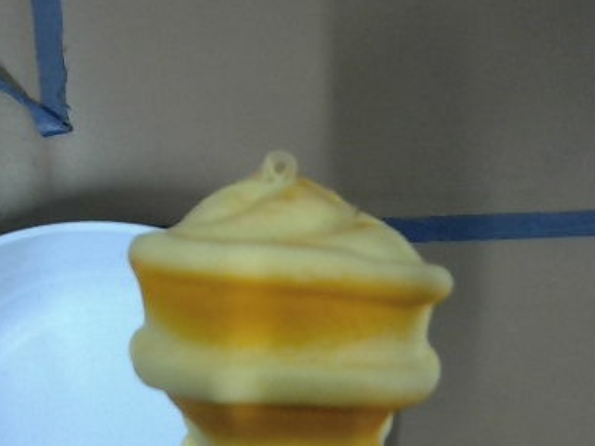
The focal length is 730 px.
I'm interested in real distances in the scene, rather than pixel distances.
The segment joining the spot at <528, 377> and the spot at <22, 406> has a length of 195 millimeters.
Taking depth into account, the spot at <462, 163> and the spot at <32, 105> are 151 millimeters apart.
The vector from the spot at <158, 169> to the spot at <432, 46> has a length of 103 millimeters.
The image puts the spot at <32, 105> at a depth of 240 millimeters.
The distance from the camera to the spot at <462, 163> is 265 millimeters.
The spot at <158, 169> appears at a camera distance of 254 millimeters.
